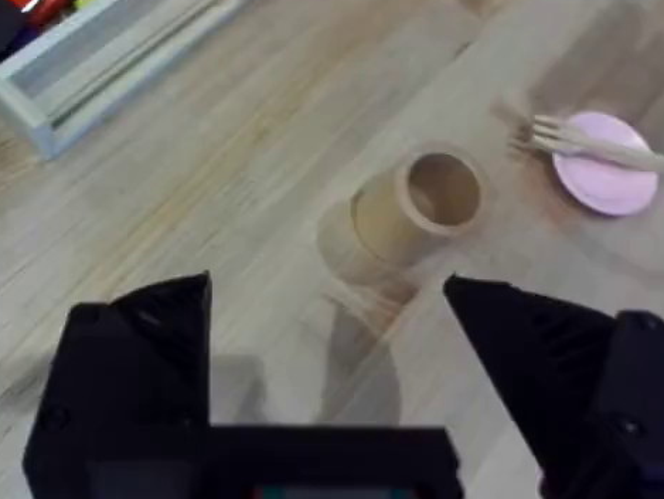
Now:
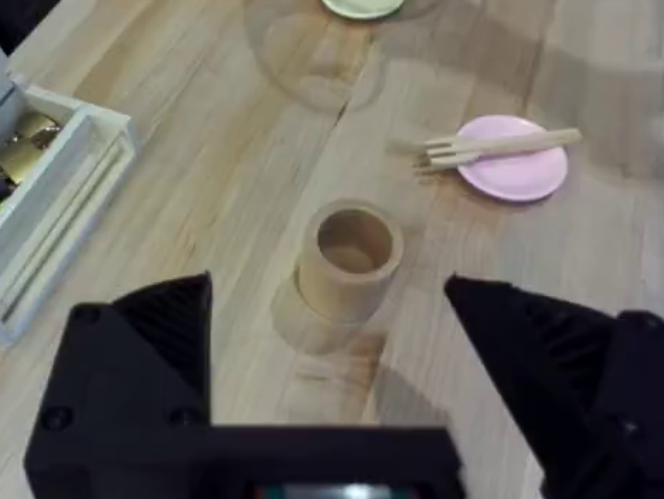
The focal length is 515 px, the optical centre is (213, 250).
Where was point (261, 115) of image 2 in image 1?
[380, 16]
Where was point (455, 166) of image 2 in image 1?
[551, 152]
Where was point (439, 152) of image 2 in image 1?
[545, 132]
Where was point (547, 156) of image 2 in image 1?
[640, 178]
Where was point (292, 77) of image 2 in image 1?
out of view
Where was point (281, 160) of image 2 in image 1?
[383, 75]
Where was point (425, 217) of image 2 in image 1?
[500, 191]
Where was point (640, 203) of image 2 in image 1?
out of view
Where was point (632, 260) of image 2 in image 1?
out of view
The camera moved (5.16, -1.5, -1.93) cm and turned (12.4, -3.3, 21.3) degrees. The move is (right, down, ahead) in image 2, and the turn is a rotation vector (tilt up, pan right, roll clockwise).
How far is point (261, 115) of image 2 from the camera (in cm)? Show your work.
Same point in image 1: (380, 16)
Lens distortion: small
Corrected for the turn = (380, 16) rotated by (-12.4, 3.3, -21.3) degrees = (327, 90)
Parallax in x = 327 - 261 = 66 px
Pixels from centre = 327 - 213 = 114 px
Depth = (focal length * move right - pixels from centre * move ahead) / parallax = (515 * 5.16 - 114 * (-1.93)) / 66 = (2657.4 - (-220.02)) / 66 = 2877.42 / 66 = 43.6 cm
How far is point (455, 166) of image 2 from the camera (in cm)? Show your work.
Same point in image 1: (551, 152)
Lens distortion: small
Corrected for the turn = (551, 152) rotated by (-12.4, 3.3, -21.3) degrees = (540, 140)
Parallax in x = 540 - 455 = 85 px
Pixels from centre = 540 - 213 = 327 px
Depth = (focal length * move right - pixels from centre * move ahead) / parallax = (515 * 5.16 - 327 * (-1.93)) / 85 = (2657.4 - (-631.11)) / 85 = 3288.51 / 85 = 38.7 cm
